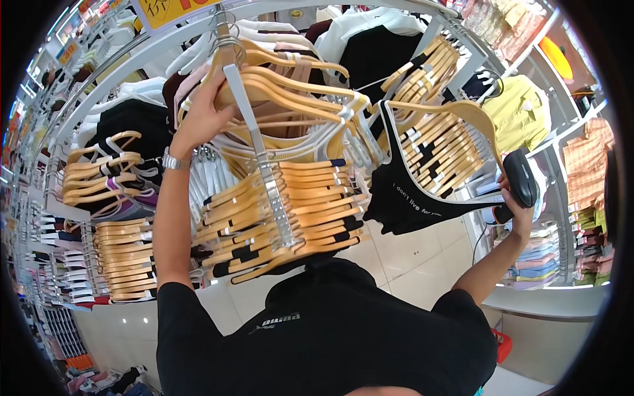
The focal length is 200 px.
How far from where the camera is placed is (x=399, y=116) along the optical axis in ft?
1.785

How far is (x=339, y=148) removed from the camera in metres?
0.527

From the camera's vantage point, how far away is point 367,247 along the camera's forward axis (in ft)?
4.647

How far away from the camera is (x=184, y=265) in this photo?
0.303m

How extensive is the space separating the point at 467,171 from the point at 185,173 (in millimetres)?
648

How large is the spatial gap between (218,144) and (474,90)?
5.307 feet

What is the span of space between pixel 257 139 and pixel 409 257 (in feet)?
4.814

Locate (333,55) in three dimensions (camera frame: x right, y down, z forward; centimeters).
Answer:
(7.9, -47.8, 56.0)

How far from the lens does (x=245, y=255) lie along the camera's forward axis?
1.290 ft

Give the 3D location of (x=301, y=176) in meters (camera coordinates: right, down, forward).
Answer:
(-0.018, -0.044, 0.430)

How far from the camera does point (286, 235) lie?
0.292 m

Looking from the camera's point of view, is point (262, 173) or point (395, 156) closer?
point (262, 173)

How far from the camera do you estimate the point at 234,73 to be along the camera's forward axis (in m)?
0.194

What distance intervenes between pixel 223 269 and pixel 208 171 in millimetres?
413

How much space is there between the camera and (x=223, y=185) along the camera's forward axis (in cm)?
69.8

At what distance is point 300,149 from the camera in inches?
18.07

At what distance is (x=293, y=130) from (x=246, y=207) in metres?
0.272

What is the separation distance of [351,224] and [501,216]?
0.365m

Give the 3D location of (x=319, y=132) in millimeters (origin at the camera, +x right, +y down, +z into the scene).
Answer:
(19, -135, 416)
